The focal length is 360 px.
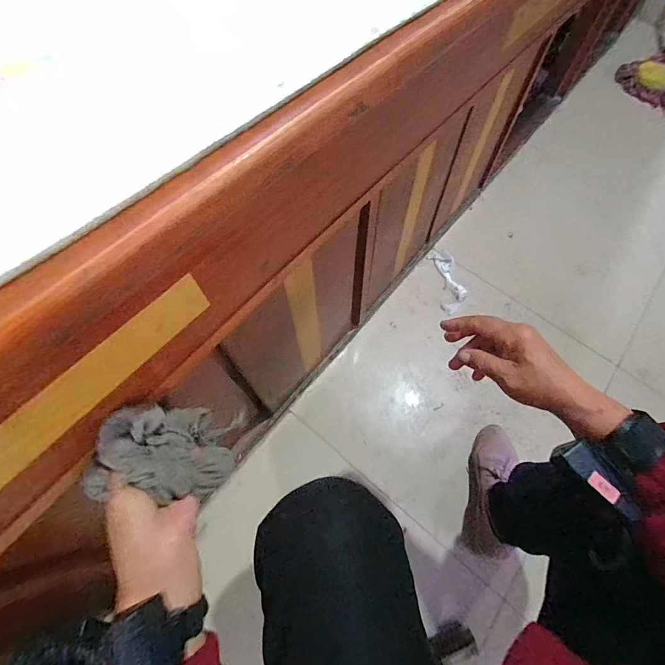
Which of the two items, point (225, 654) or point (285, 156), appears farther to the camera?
point (225, 654)

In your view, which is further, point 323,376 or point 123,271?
point 323,376

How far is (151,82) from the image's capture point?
277 millimetres

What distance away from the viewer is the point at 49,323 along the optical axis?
203mm

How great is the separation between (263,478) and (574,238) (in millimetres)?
1060

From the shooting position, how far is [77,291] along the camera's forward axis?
204mm

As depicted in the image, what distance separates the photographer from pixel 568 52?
41.62 inches

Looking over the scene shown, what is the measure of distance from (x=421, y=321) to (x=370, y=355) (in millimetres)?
169

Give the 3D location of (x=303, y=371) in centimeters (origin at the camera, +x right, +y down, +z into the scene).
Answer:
(-5.9, 8.1, 79.9)

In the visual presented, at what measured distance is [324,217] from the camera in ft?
1.464

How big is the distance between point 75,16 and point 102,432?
1.165 feet

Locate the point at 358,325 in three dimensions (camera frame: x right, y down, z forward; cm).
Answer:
(6.7, -2.0, 88.9)

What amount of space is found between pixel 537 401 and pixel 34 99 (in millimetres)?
462

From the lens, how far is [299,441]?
2.657 feet

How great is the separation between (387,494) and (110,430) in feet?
1.926

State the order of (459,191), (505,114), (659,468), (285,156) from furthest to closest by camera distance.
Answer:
(459,191), (505,114), (659,468), (285,156)

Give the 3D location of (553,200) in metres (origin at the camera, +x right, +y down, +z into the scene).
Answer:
(0.658, -0.393, 1.018)

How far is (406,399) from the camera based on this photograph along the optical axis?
2.800 feet

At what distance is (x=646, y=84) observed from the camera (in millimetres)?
1233

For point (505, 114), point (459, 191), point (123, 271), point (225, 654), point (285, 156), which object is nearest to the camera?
point (123, 271)

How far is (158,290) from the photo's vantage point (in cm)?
29.7

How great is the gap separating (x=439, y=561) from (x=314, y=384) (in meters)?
0.427

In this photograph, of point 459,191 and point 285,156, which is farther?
point 459,191
